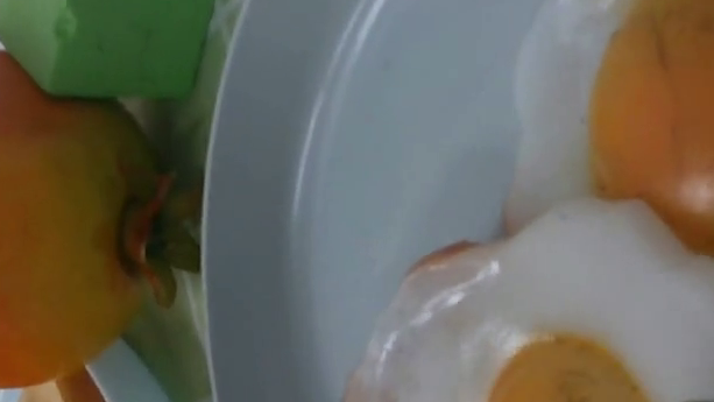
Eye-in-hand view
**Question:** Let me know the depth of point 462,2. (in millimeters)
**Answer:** 171 millimeters

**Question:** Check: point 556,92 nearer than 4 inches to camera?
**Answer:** No

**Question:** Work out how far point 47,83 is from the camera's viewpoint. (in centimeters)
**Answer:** 22.4 centimeters

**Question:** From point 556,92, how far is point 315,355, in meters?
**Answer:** 0.084 meters

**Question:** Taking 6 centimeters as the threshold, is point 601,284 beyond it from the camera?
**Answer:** Yes

